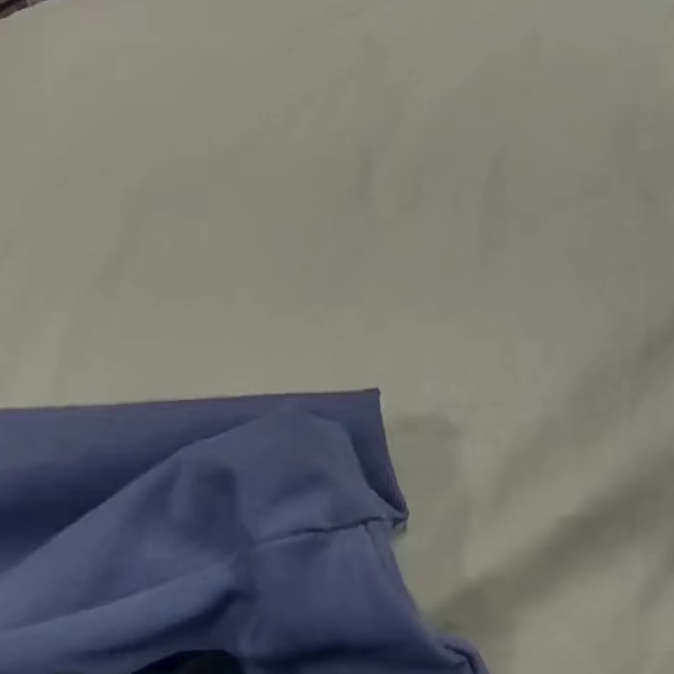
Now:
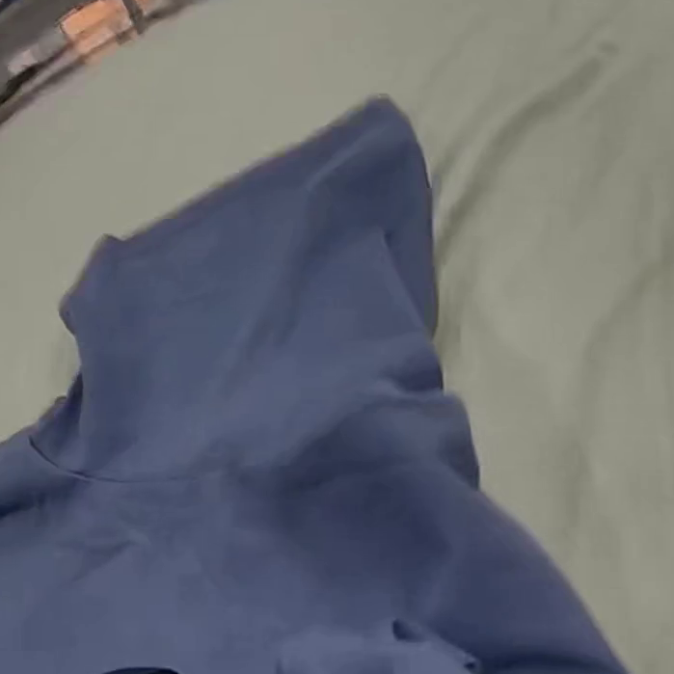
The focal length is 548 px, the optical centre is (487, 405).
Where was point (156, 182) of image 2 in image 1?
[113, 284]
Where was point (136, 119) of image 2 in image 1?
[147, 88]
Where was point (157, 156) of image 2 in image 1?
[137, 205]
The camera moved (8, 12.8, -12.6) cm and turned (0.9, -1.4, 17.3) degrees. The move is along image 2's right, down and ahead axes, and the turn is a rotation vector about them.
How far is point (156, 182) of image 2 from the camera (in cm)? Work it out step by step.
Same point in image 1: (113, 284)
Lens distortion: too large to triangulate
Depth by eye ≈ 26.2 cm
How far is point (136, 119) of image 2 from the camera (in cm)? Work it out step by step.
Same point in image 1: (147, 88)
Lens distortion: too large to triangulate
Depth by eye ≈ 32.8 cm
